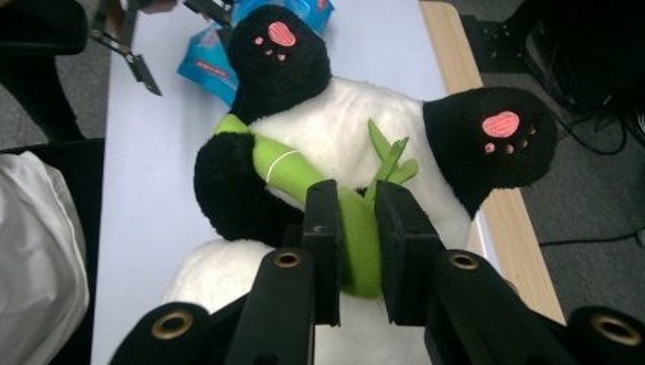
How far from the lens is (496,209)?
1.674ft

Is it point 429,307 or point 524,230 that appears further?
point 524,230

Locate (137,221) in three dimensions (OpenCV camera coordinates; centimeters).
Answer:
(-22.3, 4.7, 39.6)

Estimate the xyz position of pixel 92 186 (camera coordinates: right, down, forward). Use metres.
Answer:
(-0.336, 0.005, 0.479)

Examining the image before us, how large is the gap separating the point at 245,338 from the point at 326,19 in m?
0.515

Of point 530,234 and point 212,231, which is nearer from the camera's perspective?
point 212,231

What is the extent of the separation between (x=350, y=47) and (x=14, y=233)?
520 mm

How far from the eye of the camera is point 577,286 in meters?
1.234

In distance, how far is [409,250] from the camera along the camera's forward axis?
0.073m

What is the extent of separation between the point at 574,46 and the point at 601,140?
1.506 ft

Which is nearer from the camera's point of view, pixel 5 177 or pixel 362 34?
pixel 5 177

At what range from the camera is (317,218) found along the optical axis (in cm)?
8.1

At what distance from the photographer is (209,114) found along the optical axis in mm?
460

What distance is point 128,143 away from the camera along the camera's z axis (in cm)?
42.5

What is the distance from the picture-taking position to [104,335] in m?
0.350

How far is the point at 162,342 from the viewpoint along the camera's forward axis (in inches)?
2.00

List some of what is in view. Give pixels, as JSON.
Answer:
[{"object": "green bamboo stalk", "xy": [358, 234]}]

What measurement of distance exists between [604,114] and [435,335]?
2.022 metres
